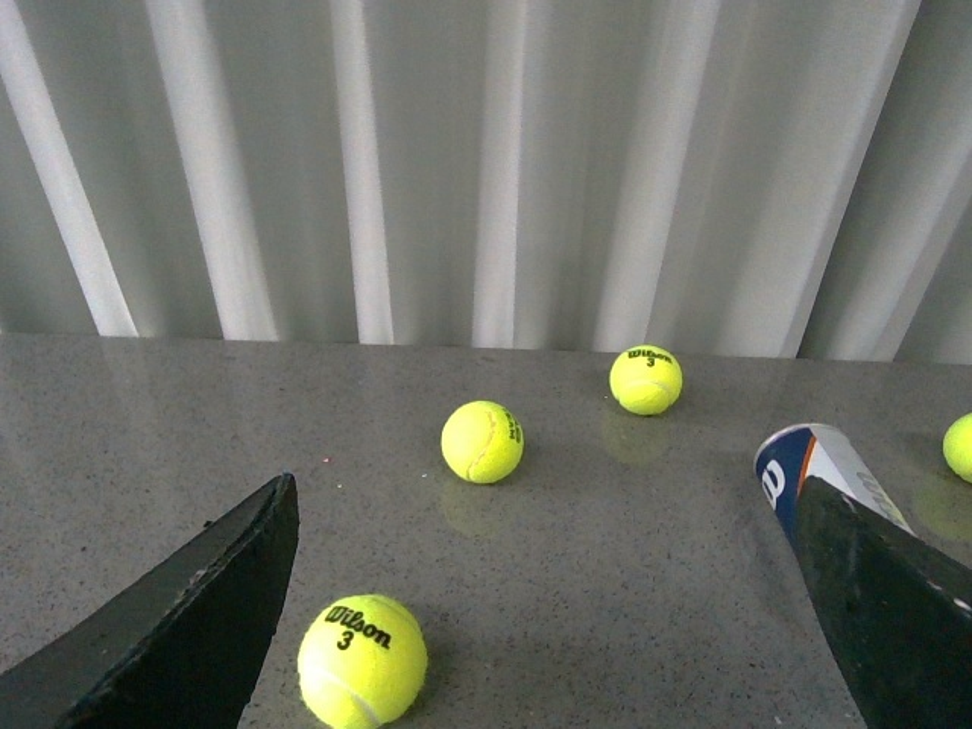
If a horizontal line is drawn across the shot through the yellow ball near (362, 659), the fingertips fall above it.
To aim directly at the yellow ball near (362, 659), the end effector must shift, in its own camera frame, down.
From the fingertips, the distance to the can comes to 373 millimeters.
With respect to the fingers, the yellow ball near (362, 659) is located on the left.
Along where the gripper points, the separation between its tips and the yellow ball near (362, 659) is 112 millimeters.
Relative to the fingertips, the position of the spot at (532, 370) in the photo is higher.
